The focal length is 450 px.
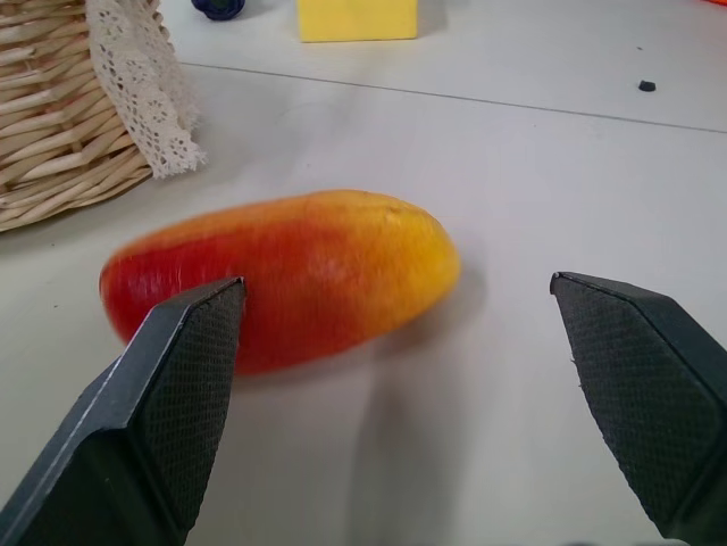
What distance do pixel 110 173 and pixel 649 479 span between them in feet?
0.764

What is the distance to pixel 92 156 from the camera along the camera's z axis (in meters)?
0.204

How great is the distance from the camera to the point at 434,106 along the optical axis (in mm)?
277

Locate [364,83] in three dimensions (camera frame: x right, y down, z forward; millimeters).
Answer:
(4, -129, 306)

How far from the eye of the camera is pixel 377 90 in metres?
0.298

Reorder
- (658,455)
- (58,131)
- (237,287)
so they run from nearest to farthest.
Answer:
1. (658,455)
2. (237,287)
3. (58,131)

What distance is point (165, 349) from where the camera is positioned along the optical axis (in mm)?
65

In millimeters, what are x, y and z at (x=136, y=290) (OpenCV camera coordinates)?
(-59, 5, 120)

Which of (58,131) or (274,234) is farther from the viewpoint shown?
(58,131)

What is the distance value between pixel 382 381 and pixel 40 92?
180 mm

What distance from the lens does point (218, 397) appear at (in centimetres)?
8.1

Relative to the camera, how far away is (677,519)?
63 mm

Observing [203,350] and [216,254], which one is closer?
[203,350]

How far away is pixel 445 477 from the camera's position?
4.72 inches

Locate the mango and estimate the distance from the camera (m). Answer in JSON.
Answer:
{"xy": [284, 274], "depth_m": 0.122}

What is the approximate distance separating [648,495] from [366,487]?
0.070 meters

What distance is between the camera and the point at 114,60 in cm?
19.6
